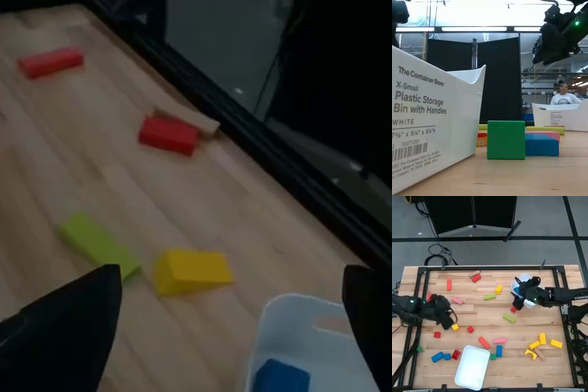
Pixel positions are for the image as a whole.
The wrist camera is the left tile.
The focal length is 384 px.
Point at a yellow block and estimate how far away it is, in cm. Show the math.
Position in the image: (192, 268)
Opposite edges: (153, 275), (227, 263)
Apparent size = sqrt((227 - 153)^2 + (275 - 263)^2) = 75 px
Physical size: about 6.5 cm
Depth = focal length * physical size / apparent size = 384 * 6.5 / 75 = 33.3 cm
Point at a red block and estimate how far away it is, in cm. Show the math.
Position in the image: (168, 132)
Opposite edges: (141, 127), (197, 142)
Apparent size = sqrt((197 - 141)^2 + (142 - 127)^2) = 58 px
Physical size: about 6.2 cm
Depth = focal length * physical size / apparent size = 384 * 6.2 / 58 = 41.0 cm
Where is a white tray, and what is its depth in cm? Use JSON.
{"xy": [313, 353], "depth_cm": 28.3}
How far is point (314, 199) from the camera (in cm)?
39.2
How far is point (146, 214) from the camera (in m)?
0.36
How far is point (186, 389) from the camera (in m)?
0.27
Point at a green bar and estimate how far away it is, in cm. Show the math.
Position in the image: (99, 245)
Opposite edges: (89, 258), (109, 235)
Apparent size = sqrt((109 - 89)^2 + (258 - 235)^2) = 30 px
Physical size: about 2.5 cm
Depth = focal length * physical size / apparent size = 384 * 2.5 / 30 = 32.0 cm
